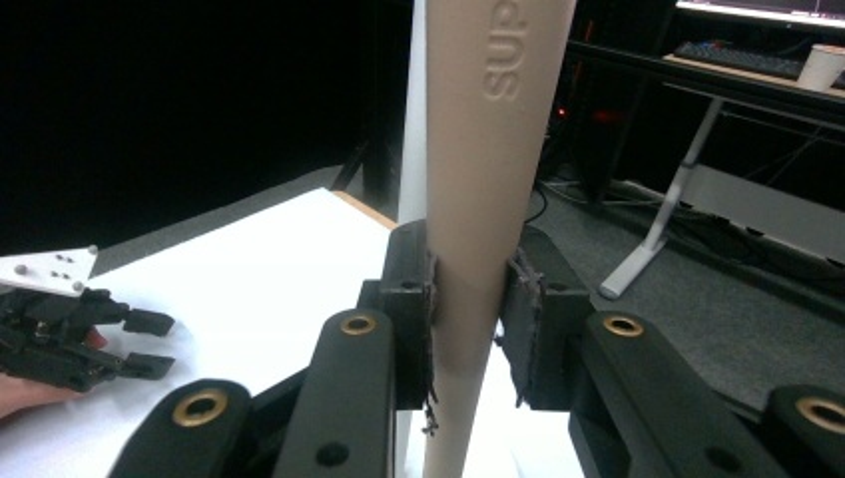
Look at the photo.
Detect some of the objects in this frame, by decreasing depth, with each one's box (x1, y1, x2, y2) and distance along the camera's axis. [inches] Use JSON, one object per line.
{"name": "black keyboard", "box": [674, 42, 845, 90], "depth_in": 41.9}
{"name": "black desk", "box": [568, 42, 845, 299], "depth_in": 33.7}

